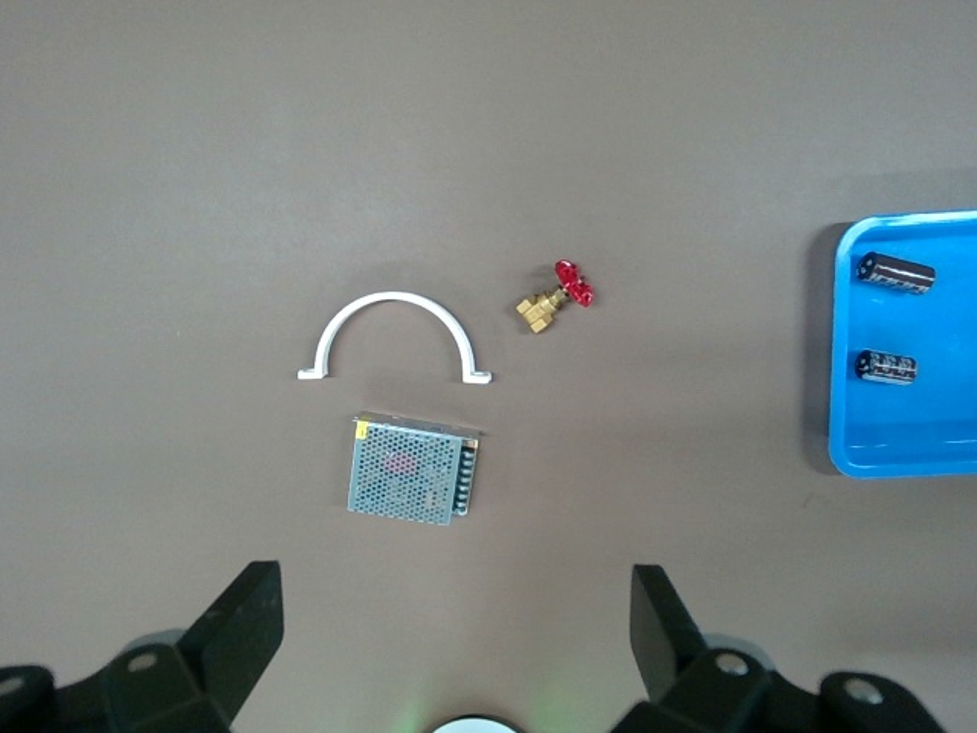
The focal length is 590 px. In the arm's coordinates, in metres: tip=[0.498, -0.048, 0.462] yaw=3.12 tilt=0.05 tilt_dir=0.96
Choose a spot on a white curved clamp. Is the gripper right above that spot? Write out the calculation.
White curved clamp: at (469, 374)
Where the gripper would land: (497, 373)
Offset right in the picture ≈ -0.027 m
Offset up in the picture ≈ 0.002 m
Picture right, in the arm's axes = (cos(yaw), sin(yaw)) = (cos(3.12), sin(3.12)) = (-1.000, 0.022)
Picture up, in the arm's axes = (-sin(yaw), cos(yaw)) = (-0.022, -1.000)
Move = offset right * picture right + offset up * picture up = -0.027 * (-1.000, 0.022) + 0.002 * (-0.022, -1.000) = (0.027, -0.003) m
Goal = tip + move = (0.498, -0.048) + (0.027, -0.003) = (0.525, -0.051) m
Length of the move = sqrt(0.027^2 + (-0.003)^2) = 0.027 m
Lined up (within 0.02 m)? 0.027 >= 0.02, so no
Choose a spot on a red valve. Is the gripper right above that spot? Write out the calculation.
Red valve: at (568, 274)
Where the gripper would land: (497, 373)
Offset right in the picture ≈ 0.073 m
Offset up in the picture ≈ 0.102 m
Picture right, in the arm's axes = (cos(yaw), sin(yaw)) = (cos(3.12), sin(3.12)) = (-1.000, 0.022)
Picture up, in the arm's axes = (-sin(yaw), cos(yaw)) = (-0.022, -1.000)
Move = offset right * picture right + offset up * picture up = 0.073 * (-1.000, 0.022) + 0.102 * (-0.022, -1.000) = (-0.075, -0.100) m
Goal = tip + move = (0.498, -0.048) + (-0.075, -0.100) = (0.423, -0.148) m
Length of the move = sqrt((-0.075)^2 + (-0.100)^2) = 0.125 m
Lined up (within 0.02 m)? 0.125 >= 0.02, so no
